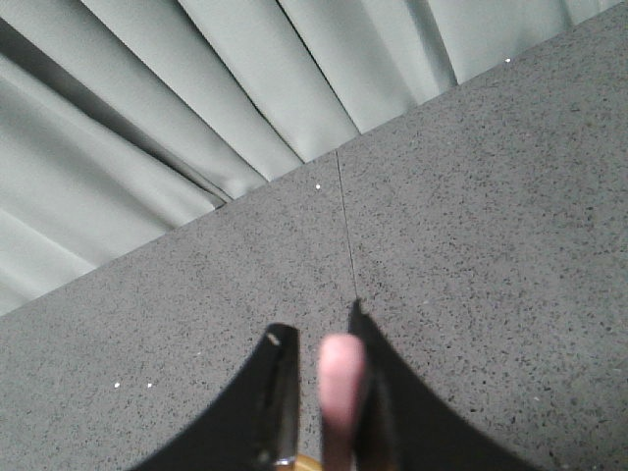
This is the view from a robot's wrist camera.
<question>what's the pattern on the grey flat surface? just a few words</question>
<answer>fine light and dark speckles</answer>
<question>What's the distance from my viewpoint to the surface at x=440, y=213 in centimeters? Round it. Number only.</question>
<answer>39</answer>
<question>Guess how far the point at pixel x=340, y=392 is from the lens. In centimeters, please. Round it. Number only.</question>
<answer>9</answer>
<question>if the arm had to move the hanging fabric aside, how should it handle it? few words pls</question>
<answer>pinch a fold, pull gently sideways</answer>
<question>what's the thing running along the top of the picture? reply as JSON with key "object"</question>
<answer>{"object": "curtain"}</answer>
